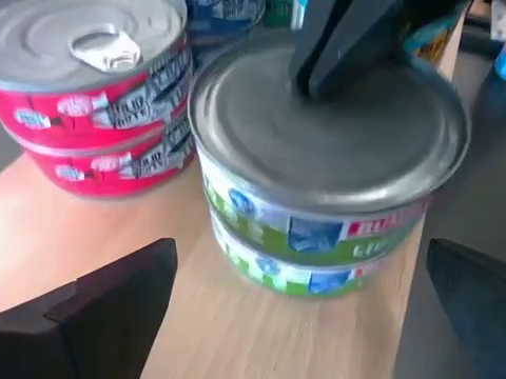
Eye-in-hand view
Q: Suppose a fan blew on the silver lid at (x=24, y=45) from the side that faces the centre of the picture. Which way would it get pushed, right or left?
A: left
Q: Which word, right or left, makes 'the silver lid is not to the ___ of the gripper' false from the camera's view?
A: left
Q: With pixel columns counted from the left edge, is the tin at (x=112, y=173)'s column minus the centre column positive or negative?
A: negative
